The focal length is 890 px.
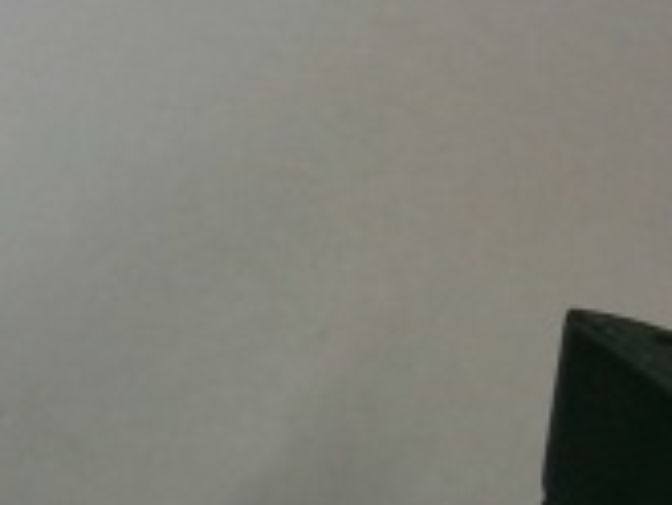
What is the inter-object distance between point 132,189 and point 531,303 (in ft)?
0.292

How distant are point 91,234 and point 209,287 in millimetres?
30

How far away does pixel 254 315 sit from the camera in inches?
7.11

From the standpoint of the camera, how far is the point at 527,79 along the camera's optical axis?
22.9cm

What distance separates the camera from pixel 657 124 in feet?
0.726

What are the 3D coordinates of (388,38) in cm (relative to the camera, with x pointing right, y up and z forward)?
(1.2, 5.4, 23.5)

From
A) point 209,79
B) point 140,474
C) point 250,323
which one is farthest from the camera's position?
point 209,79

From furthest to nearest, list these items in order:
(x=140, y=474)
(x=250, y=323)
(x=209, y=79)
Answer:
(x=209, y=79), (x=250, y=323), (x=140, y=474)

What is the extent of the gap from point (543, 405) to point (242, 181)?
0.262ft

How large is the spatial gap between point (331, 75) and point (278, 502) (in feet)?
0.368

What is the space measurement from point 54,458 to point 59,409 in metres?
0.010

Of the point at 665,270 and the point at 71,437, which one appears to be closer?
the point at 71,437

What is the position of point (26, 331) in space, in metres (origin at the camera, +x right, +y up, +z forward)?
(-0.064, -0.016, 0.174)

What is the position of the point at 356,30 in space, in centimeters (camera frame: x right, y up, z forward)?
(0.4, 5.7, 23.6)

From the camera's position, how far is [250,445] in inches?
6.42

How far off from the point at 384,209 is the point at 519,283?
0.105ft

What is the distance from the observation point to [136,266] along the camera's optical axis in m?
0.186

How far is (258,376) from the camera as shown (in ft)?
0.565

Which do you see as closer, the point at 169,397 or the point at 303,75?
the point at 169,397

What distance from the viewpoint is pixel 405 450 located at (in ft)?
0.544

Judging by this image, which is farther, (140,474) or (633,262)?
(633,262)

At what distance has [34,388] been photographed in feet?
0.546

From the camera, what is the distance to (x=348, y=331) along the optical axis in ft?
0.591
